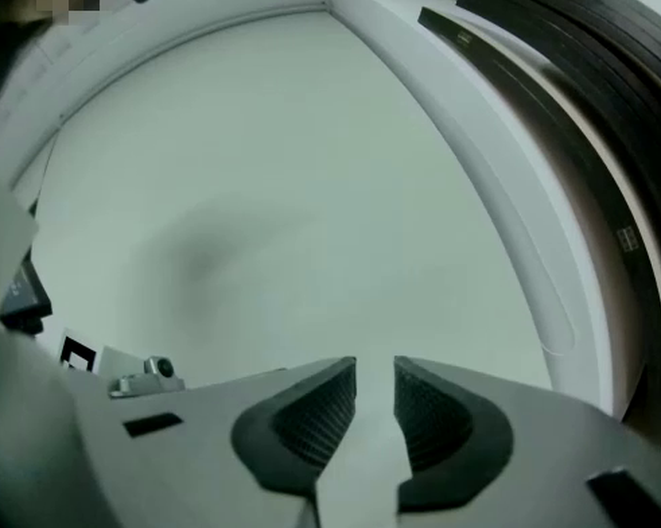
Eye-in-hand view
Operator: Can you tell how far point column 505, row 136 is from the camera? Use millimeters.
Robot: 327 millimeters
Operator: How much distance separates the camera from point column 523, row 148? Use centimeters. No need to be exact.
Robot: 30 centimeters
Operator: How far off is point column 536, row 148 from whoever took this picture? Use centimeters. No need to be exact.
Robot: 29 centimeters
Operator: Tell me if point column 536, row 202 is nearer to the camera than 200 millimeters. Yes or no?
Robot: No
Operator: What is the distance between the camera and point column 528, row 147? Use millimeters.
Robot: 294 millimeters
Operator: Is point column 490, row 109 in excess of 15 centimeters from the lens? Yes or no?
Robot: Yes
